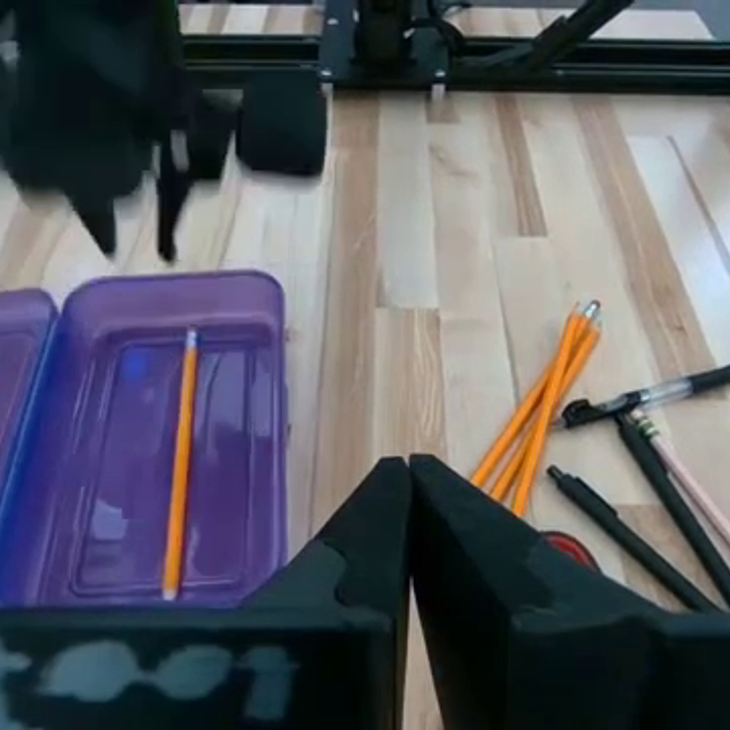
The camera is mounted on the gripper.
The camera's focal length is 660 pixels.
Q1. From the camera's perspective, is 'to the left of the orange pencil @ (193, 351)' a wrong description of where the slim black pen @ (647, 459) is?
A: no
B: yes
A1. B

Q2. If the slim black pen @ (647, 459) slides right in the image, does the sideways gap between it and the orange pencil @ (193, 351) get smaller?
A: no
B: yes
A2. A

